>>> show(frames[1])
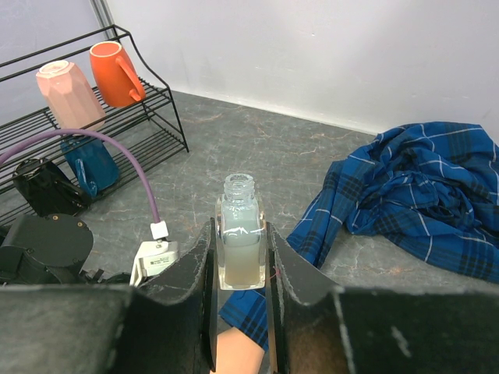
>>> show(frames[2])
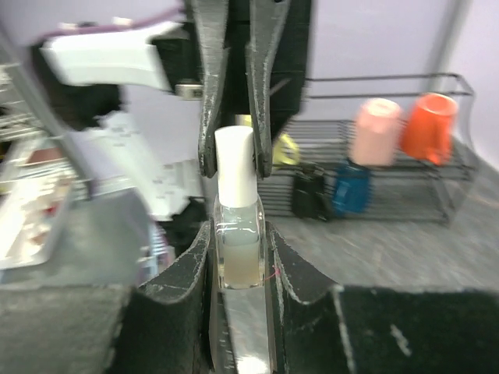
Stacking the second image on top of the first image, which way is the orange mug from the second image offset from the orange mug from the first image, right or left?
right
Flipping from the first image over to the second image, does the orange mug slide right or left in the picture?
right
